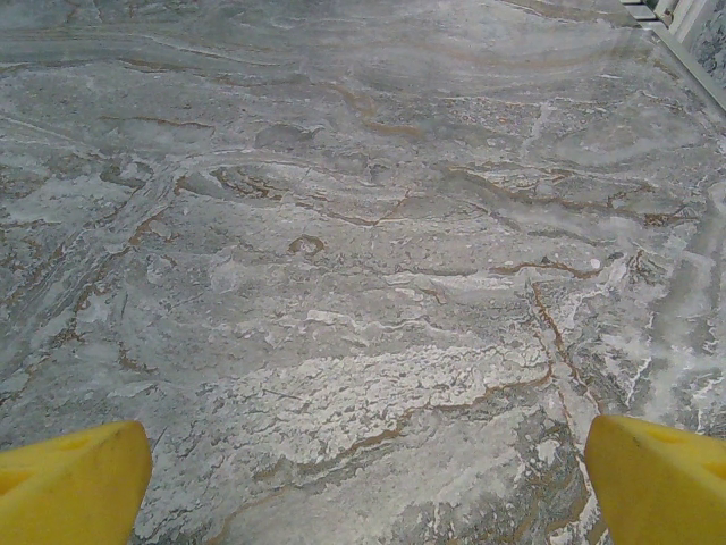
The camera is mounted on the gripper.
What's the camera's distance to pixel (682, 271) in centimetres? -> Maybe 18.6 centimetres.
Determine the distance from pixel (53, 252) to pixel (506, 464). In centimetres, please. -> ~19.9 centimetres
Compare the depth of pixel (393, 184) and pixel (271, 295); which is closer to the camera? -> Pixel (271, 295) is in front.
